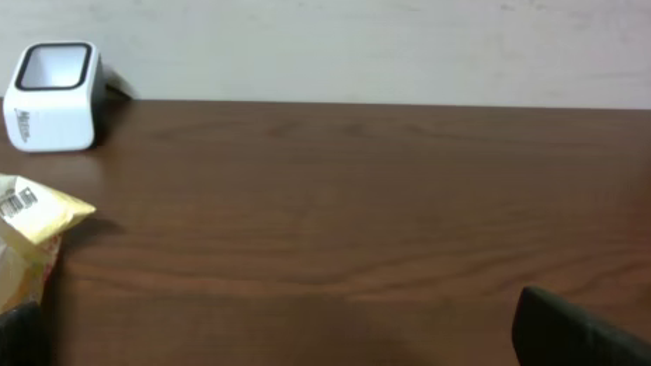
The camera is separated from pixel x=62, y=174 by 42.4 cm.
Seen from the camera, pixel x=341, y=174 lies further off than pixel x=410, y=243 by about 8.2 cm.
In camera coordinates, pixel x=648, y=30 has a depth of 60.6 cm.
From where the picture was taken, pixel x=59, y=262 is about 32.4 cm away.
